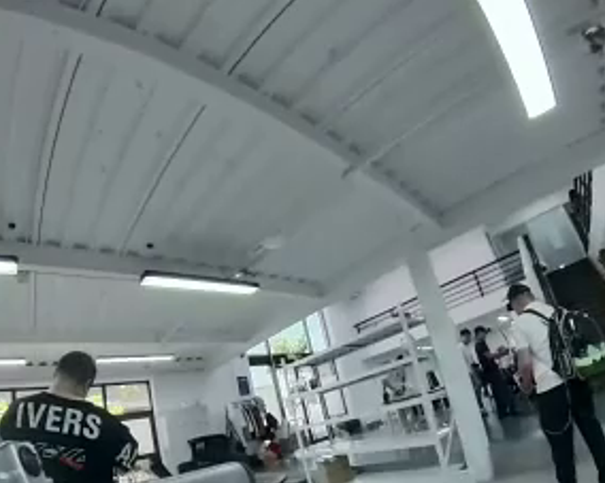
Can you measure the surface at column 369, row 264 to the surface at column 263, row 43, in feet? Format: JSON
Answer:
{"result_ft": 9.4}
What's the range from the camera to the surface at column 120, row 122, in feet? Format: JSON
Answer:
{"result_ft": 6.3}
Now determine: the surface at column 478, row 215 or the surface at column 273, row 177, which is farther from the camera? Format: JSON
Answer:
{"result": "surface at column 478, row 215"}
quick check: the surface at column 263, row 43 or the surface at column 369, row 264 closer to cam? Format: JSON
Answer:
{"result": "surface at column 263, row 43"}
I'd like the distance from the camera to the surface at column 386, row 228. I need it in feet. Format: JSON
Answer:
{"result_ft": 11.9}
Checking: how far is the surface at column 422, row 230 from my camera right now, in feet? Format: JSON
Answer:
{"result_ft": 11.9}
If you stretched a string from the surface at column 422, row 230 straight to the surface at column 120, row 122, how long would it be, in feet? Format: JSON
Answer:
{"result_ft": 10.2}
